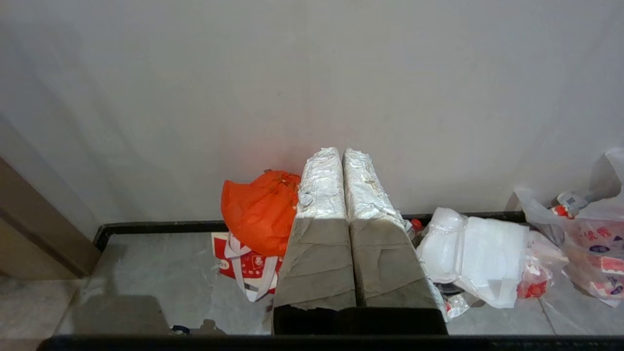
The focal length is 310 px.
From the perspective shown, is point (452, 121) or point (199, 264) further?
point (199, 264)

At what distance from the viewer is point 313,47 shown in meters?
0.556

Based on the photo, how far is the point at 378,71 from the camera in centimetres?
59.0

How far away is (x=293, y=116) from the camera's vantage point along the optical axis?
2.181 feet

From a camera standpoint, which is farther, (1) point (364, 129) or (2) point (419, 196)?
(2) point (419, 196)

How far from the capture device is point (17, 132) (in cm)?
68.2

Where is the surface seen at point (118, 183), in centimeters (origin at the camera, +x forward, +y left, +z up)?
(81.2, 50.4, -1.6)

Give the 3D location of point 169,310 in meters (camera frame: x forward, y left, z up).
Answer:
(0.802, 0.367, -0.342)

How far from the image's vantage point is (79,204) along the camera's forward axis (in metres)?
0.856

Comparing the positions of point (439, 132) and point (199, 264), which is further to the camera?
point (199, 264)

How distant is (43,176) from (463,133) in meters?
0.993

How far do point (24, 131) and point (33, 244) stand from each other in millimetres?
262

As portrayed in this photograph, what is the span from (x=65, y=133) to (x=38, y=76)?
5.54 inches

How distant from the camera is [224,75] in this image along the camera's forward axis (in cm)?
59.4

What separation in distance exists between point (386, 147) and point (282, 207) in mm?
278

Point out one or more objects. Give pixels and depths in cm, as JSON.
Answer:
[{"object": "orange-red bag", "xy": [261, 209], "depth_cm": 64.5}, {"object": "bulging whitish plastic bag", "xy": [479, 254], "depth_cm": 72.7}]

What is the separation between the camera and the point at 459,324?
75.4 cm

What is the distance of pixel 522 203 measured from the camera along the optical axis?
822 mm
